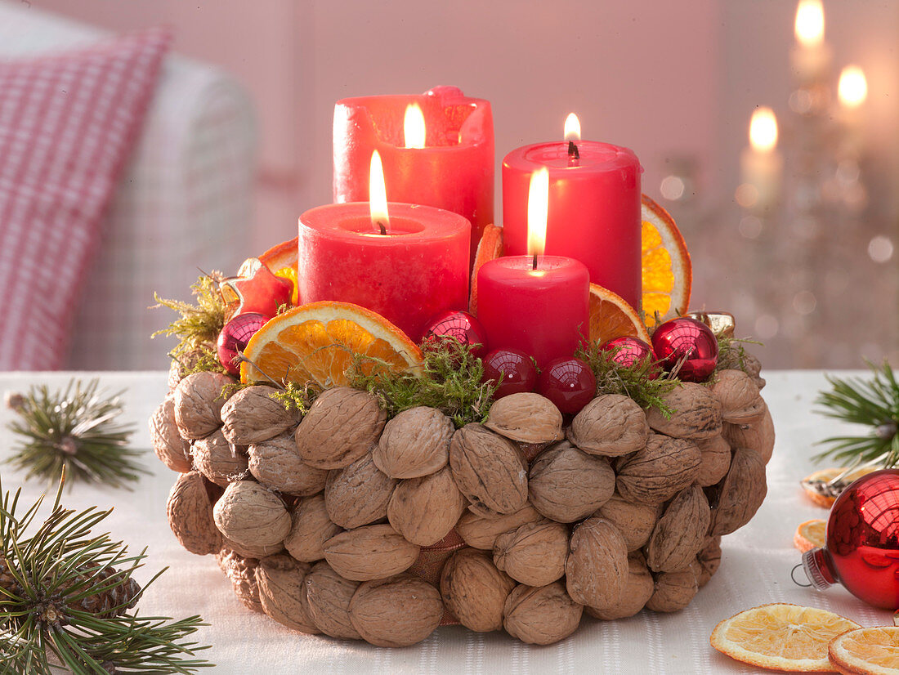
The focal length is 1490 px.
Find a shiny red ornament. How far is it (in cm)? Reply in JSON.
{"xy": [255, 290], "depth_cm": 64.8}
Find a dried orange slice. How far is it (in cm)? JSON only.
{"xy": [326, 344], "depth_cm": 60.4}
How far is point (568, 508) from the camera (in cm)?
58.4
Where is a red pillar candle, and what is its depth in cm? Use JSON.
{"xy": [581, 208], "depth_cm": 64.1}
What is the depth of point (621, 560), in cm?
59.2
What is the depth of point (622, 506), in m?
0.600
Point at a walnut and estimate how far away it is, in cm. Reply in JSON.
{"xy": [369, 552], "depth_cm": 58.8}
